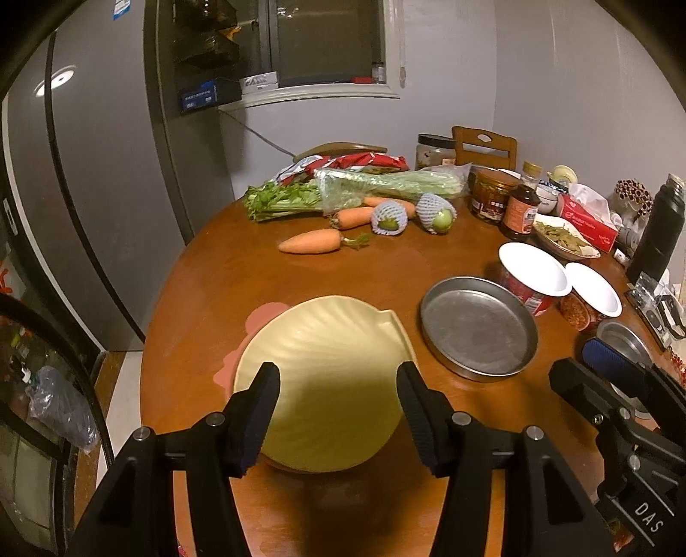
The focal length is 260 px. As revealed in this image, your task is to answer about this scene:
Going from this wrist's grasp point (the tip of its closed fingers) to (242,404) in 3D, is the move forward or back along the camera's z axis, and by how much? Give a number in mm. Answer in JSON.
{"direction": "back", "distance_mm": 45}

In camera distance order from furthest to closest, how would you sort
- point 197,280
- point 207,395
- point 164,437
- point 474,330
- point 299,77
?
point 299,77, point 197,280, point 474,330, point 207,395, point 164,437

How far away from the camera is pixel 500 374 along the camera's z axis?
0.641ft

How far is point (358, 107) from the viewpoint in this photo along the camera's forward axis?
3.532 ft

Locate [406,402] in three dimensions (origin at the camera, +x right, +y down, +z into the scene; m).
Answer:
(0.027, 0.042, 0.099)

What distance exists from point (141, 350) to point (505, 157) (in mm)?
2261

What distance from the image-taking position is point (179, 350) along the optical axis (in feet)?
0.806

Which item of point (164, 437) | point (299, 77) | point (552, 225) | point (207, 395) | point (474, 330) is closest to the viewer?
point (164, 437)

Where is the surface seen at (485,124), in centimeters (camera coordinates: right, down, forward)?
(87.1, -105.5, 113.8)

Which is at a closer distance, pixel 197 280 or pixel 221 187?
pixel 197 280

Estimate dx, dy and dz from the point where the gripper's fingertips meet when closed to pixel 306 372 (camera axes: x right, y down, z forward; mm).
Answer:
(-28, 27, 83)

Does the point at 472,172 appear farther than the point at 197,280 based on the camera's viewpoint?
Yes

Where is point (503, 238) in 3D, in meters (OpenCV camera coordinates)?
(0.300, -0.112, 0.410)

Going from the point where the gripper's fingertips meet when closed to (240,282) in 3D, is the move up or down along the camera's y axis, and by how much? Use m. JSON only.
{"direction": "up", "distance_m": 0.057}

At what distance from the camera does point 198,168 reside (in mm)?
836

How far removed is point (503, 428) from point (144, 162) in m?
0.956

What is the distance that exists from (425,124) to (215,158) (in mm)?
1111

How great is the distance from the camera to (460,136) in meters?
1.005

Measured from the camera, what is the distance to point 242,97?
94.1 cm

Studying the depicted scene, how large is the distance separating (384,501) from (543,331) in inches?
10.37

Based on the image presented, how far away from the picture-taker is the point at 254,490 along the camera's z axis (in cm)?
15.1

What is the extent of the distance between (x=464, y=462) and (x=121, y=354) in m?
1.682

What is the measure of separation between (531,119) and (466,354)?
4.621 ft

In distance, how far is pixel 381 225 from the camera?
15.48 inches

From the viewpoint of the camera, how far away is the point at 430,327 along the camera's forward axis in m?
0.261

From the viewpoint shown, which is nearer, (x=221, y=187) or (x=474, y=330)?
(x=474, y=330)

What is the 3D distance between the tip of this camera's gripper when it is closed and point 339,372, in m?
0.085
